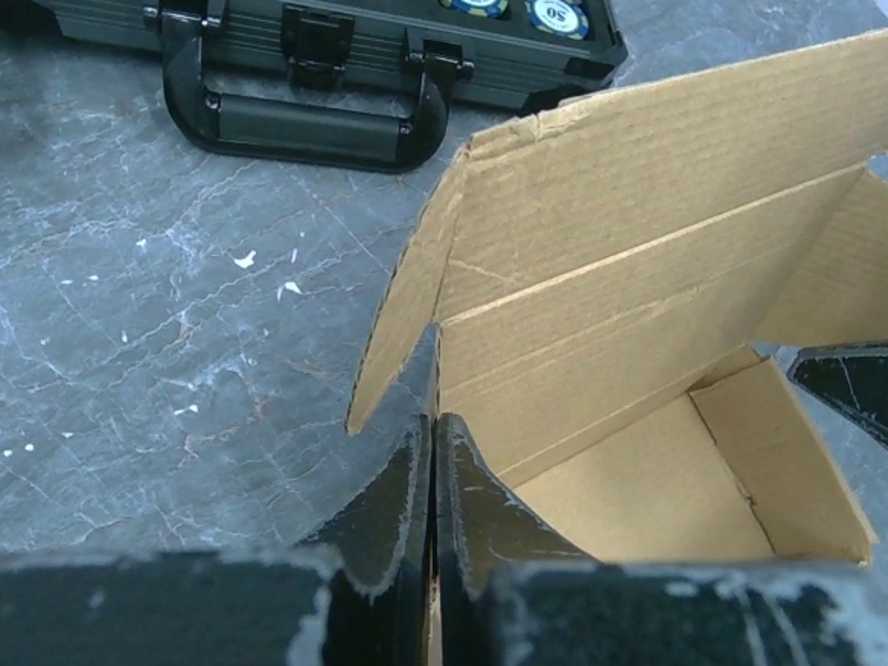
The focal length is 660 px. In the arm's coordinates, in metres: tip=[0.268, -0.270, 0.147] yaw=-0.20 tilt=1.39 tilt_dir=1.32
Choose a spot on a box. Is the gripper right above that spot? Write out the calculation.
Box: pixel (660, 224)
Where the gripper would land: (355, 552)
Error right in the image ≈ 0.052 m
Error up in the image ≈ 0.050 m
Image right, in the arm's axes = (cos(yaw), sin(yaw)) = (cos(-0.20), sin(-0.20)) = (0.980, -0.199)
Image up, in the arm's axes = (-sin(yaw), cos(yaw)) = (0.199, 0.980)
Move = error right · image right + error up · image up = 0.052 · (0.980, -0.199) + 0.050 · (0.199, 0.980) = (0.061, 0.039) m
Goal = tip + move = (0.268, -0.270) + (0.061, 0.039) = (0.329, -0.231) m
Distance to move = √(0.061² + 0.039²) = 0.072 m
Lined up (within 0.02 m)? 0.072 ≥ 0.02, so no
